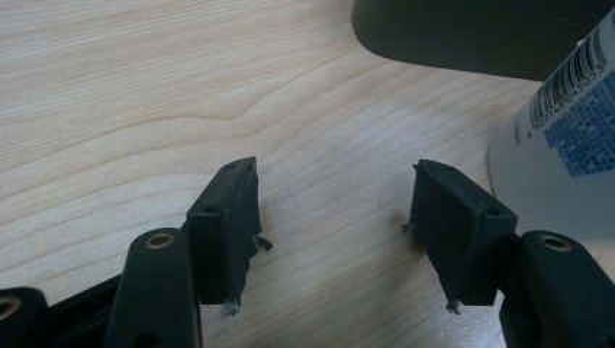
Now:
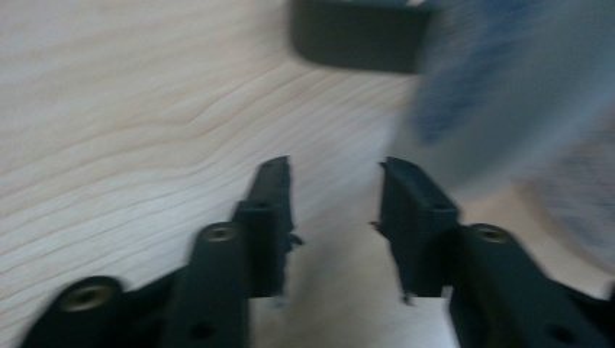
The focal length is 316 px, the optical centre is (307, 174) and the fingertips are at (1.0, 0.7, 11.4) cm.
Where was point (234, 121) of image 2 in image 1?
[293, 117]
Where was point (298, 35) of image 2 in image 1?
[359, 22]
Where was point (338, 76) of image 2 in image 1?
[416, 71]
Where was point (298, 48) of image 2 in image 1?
[359, 37]
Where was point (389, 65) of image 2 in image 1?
[473, 65]
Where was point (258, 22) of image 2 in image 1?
[319, 3]
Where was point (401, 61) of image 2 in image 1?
[486, 60]
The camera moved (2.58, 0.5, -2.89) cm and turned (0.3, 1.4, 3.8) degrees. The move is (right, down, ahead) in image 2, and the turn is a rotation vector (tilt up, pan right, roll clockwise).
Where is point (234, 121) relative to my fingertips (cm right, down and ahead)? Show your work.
Match in image 1: (293, 117)
Lens distortion: small
With the camera's turn undone = (293, 117) rotated by (-0.3, -1.4, -3.8) degrees = (282, 120)
Shift in x = 282 - 234 = 48 px
Pixels from centre = 282 - 307 = -25 px
Depth = (focal length * move right - pixels from centre * move ahead) / shift = (316 * 2.58 - (-25) * (-2.89)) / 48 = (815.28 - 72.25) / 48 = 743.03 / 48 = 15.5 cm
Right of the camera = (x - centre x) * depth / focal length = (234 - 307) * 15.5 / 316 = -3.6 cm
Down from the camera = (y - centre y) * depth / focal length = (121 - 174) * 15.5 / 316 = -2.6 cm
Offset = (right, down, depth) - fingertips = (-3.6, -2.6, 15.5) - (1.0, 0.7, 11.4) = (-4.6, -3.3, 4.1) cm
If I closed now, would that point be between the fingertips? no
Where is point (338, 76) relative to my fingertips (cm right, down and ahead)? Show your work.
Match in image 1: (416, 71)
Lens distortion: small
With the camera's turn undone = (416, 71) rotated by (-0.3, -1.4, -3.8) degrees = (400, 67)
Shift in x = 400 - 338 = 62 px
Pixels from centre = 400 - 307 = 93 px
Depth = (focal length * move right - pixels from centre * move ahead) / shift = (316 * 2.58 - 93 * (-2.89)) / 62 = (815.28 - (-268.77)) / 62 = 1084.05 / 62 = 17.5 cm
Right of the camera = (x - centre x) * depth / focal length = (338 - 307) * 17.5 / 316 = 1.7 cm
Down from the camera = (y - centre y) * depth / focal length = (76 - 174) * 17.5 / 316 = -5.4 cm
Offset = (right, down, depth) - fingertips = (1.7, -5.4, 17.5) - (1.0, 0.7, 11.4) = (0.7, -6.1, 6.1) cm
If I closed now, would that point be between the fingertips? no
